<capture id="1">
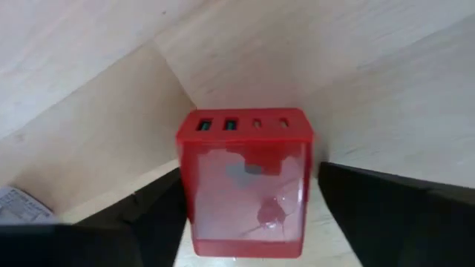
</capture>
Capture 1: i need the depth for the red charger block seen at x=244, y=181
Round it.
The red charger block seen at x=244, y=181 is at a depth of 8 cm.
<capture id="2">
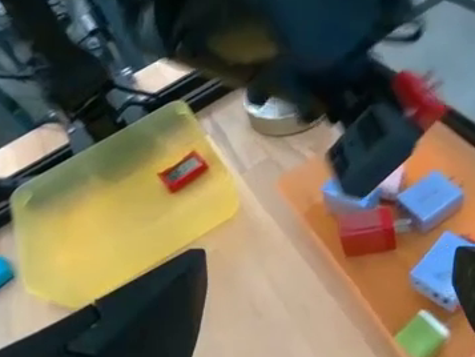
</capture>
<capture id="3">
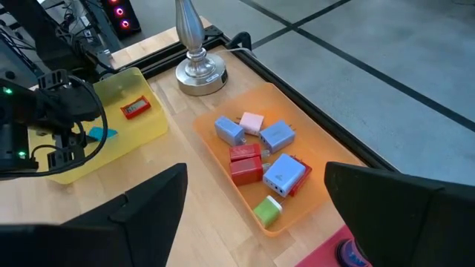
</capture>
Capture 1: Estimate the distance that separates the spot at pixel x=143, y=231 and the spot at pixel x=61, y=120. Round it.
The distance separating the spot at pixel x=143, y=231 and the spot at pixel x=61, y=120 is roughly 8 cm.
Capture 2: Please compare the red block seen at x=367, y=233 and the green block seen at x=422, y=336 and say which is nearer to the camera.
Of the red block seen at x=367, y=233 and the green block seen at x=422, y=336, nearest the camera position is the green block.
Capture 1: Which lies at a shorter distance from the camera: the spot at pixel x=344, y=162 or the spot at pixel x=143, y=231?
Looking at the spot at pixel x=344, y=162 and the spot at pixel x=143, y=231, the camera sits closer to the spot at pixel x=143, y=231.
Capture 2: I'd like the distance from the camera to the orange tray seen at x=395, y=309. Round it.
The distance between the camera and the orange tray seen at x=395, y=309 comes out to 40 cm.
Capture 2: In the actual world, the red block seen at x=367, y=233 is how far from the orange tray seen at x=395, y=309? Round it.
The red block seen at x=367, y=233 and the orange tray seen at x=395, y=309 sit about 8 cm from each other.
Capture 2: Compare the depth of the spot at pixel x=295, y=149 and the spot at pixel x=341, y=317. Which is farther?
Of the spot at pixel x=295, y=149 and the spot at pixel x=341, y=317, the one farther from the camera is the spot at pixel x=295, y=149.
